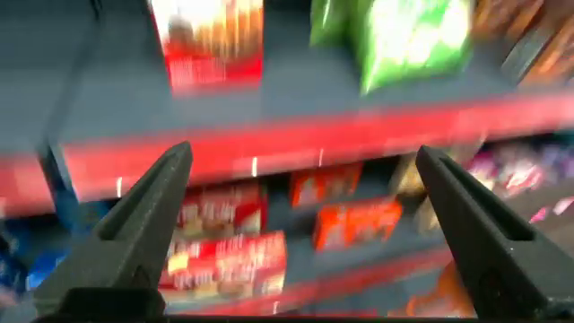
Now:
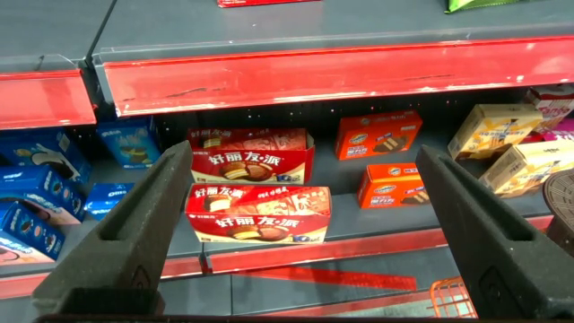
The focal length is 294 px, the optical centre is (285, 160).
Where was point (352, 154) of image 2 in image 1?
[304, 200]
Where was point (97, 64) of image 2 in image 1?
[56, 152]
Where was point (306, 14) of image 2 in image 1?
[248, 97]
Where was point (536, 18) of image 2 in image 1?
[426, 96]
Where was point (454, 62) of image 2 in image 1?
[371, 131]
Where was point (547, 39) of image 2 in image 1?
[436, 111]
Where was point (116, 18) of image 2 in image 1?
[73, 105]
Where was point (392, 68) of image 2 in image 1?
[322, 139]
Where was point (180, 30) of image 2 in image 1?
[136, 115]
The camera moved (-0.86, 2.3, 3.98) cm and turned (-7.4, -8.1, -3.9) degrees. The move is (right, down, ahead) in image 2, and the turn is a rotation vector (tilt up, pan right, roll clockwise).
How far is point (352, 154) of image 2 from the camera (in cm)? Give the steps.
Same point in image 1: (304, 200)
Lens distortion: small
Without the rotation = (304, 200) rotated by (7.4, 8.1, 3.9) degrees = (345, 165)
Parallax in y = 165 - 154 = 11 px
Pixels from centre = 165 - 160 = 5 px
Depth = (focal length * move down - pixels from centre * move ahead) / parallax = (294 * 2.3 - 5 * 3.98) / 11 = (676.2 - 19.9) / 11 = 656.3 / 11 = 59.7 cm
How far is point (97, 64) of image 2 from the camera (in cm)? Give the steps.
Same point in image 1: (56, 152)
Lens distortion: small
Without the rotation = (56, 152) rotated by (7.4, 8.1, 3.9) degrees = (116, 103)
Parallax in y = 103 - 64 = 39 px
Pixels from centre = 103 - 160 = -57 px
Depth = (focal length * move down - pixels from centre * move ahead) / parallax = (294 * 2.3 - (-57) * 3.98) / 39 = (676.2 - (-226.86)) / 39 = 903.06 / 39 = 23.2 cm
